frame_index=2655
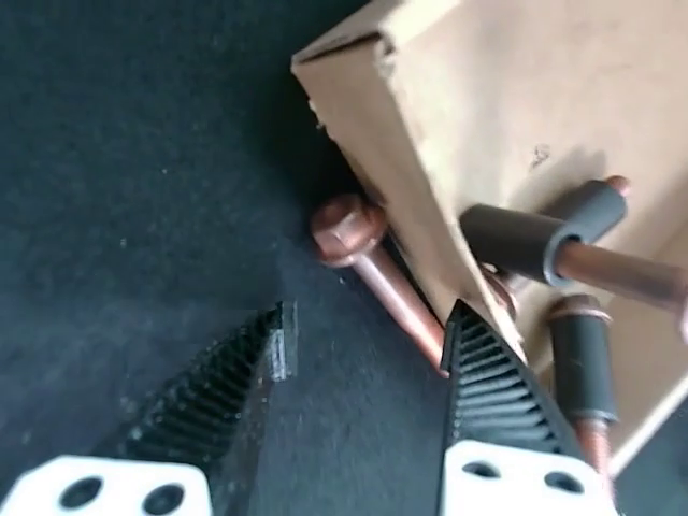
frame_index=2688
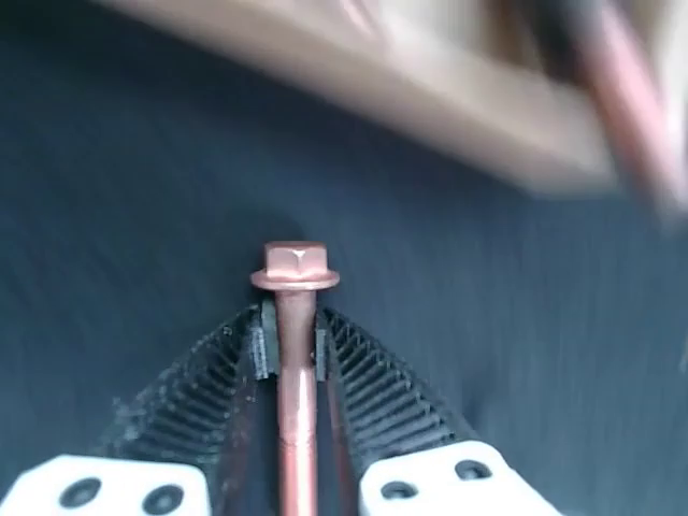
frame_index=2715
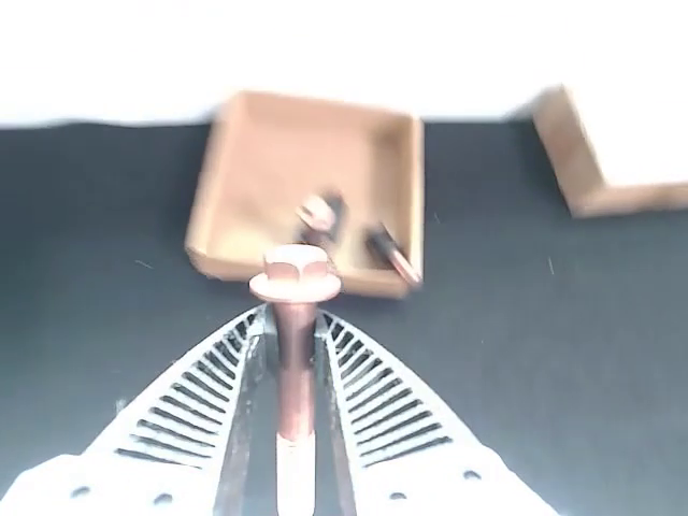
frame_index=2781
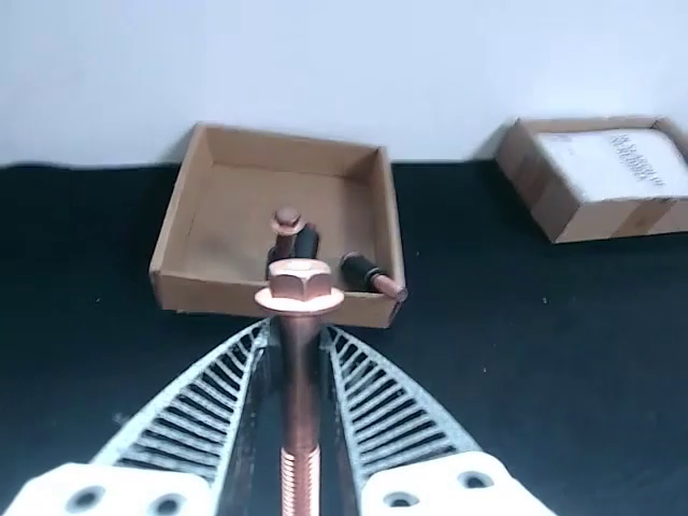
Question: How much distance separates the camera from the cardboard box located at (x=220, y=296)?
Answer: 373 mm.

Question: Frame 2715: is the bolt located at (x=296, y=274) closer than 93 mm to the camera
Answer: Nope.

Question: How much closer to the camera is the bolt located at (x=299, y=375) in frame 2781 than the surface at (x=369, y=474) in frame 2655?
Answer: 37 mm.

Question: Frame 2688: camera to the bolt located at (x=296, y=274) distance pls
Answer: 116 mm.

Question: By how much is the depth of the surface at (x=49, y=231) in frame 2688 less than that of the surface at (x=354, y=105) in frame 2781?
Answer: 372 mm.

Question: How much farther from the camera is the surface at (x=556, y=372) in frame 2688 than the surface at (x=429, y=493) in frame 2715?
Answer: 62 mm.

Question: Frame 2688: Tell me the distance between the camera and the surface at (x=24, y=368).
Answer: 121 mm.

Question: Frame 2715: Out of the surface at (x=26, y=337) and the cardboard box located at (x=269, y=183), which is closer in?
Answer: The surface at (x=26, y=337).

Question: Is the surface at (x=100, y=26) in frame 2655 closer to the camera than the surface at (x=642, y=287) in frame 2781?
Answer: Yep.

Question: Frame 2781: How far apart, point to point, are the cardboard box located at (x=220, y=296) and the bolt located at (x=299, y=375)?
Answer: 261 mm.

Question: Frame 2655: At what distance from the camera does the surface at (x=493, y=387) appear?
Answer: 97 mm.

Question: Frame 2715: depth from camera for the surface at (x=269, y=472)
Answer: 331 mm.

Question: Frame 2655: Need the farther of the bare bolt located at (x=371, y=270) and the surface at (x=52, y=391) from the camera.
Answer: The bare bolt located at (x=371, y=270).

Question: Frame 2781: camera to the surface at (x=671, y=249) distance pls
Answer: 507 mm.

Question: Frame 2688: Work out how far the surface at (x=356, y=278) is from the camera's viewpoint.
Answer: 128 mm.

